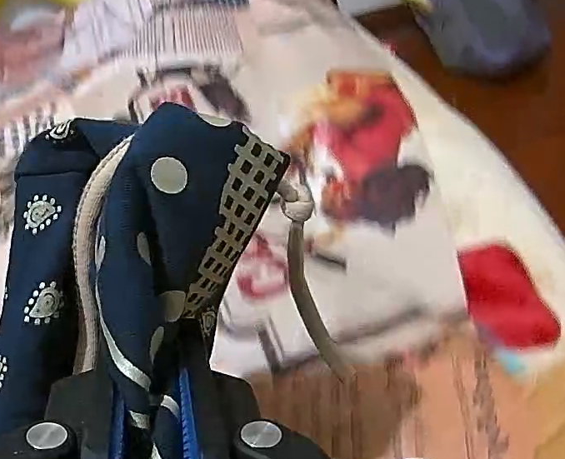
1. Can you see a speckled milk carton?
No.
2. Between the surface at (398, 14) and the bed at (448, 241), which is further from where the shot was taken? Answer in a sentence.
It would be the surface at (398, 14).
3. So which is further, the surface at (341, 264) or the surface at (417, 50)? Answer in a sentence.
It would be the surface at (417, 50).
